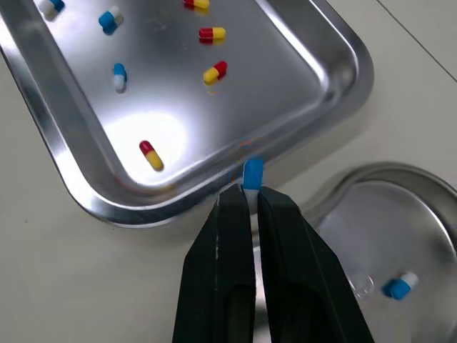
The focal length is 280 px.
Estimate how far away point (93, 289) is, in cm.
15.6
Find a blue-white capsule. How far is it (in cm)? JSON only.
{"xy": [119, 80], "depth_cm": 19.2}
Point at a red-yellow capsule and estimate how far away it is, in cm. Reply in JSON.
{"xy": [146, 148], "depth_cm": 17.9}
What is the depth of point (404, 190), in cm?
17.7
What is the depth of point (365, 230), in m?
0.174
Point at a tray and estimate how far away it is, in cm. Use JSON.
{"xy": [298, 75], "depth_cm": 20.7}
